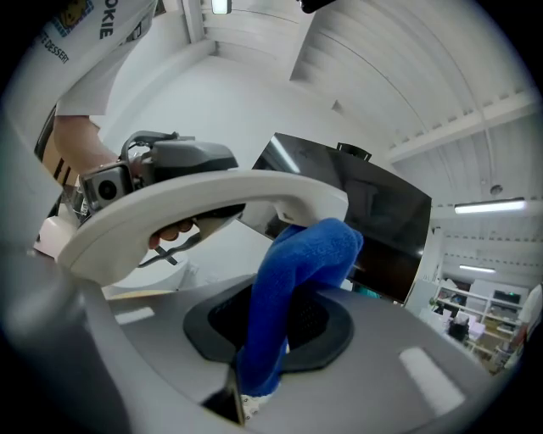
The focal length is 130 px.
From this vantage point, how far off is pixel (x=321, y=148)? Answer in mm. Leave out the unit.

756

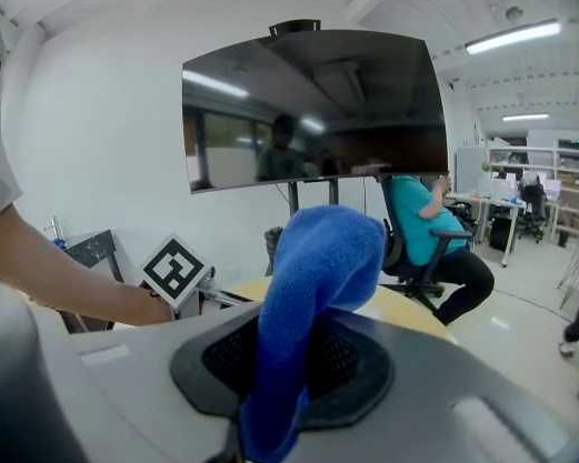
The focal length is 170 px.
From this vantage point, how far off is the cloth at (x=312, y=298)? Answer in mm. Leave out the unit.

80

